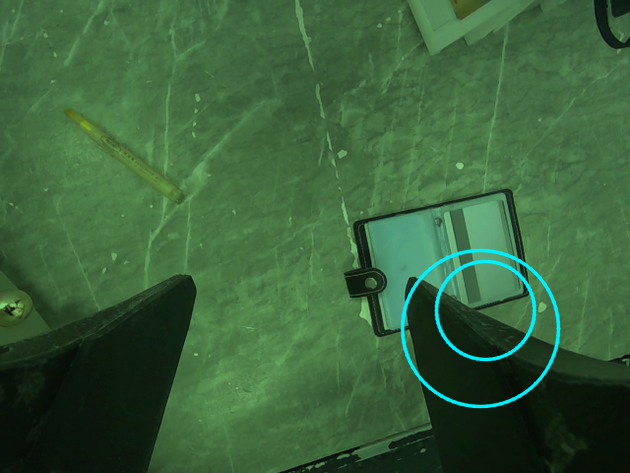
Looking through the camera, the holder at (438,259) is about 34.4 centimeters away.
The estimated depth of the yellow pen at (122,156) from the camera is 29.8 centimeters.
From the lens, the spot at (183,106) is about 31.4 centimeters away.
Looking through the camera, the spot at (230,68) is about 32.0 centimeters away.
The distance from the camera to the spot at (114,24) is 30.5 centimeters.
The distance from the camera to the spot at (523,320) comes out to 36.7 centimeters.
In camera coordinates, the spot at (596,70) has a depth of 38.2 centimeters.
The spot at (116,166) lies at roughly 30.5 centimeters from the camera.
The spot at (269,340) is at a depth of 32.6 centimeters.
